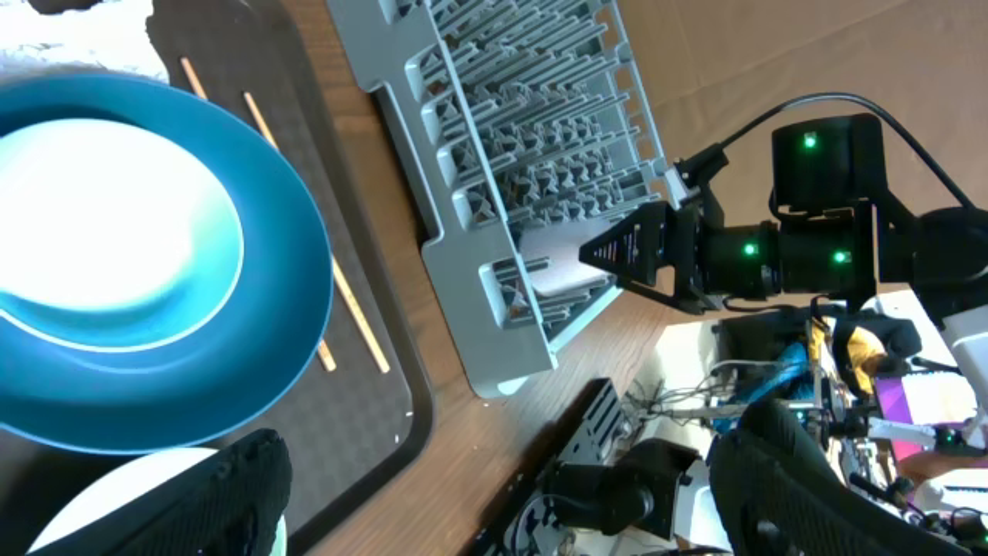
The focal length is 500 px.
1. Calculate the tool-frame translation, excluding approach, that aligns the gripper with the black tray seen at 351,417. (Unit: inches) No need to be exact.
It's 4 inches left and 8 inches down in the gripper's frame.
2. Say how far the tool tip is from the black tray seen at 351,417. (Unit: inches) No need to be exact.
13 inches in a straight line.
